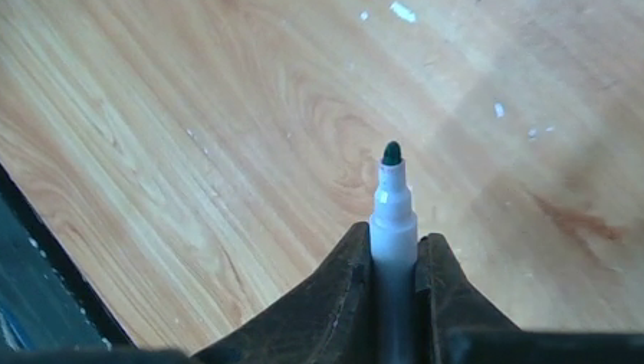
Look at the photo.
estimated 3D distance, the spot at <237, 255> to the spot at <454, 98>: 0.11 metres
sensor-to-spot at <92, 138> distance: 0.28 metres
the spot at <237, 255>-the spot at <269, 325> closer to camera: The spot at <269, 325>
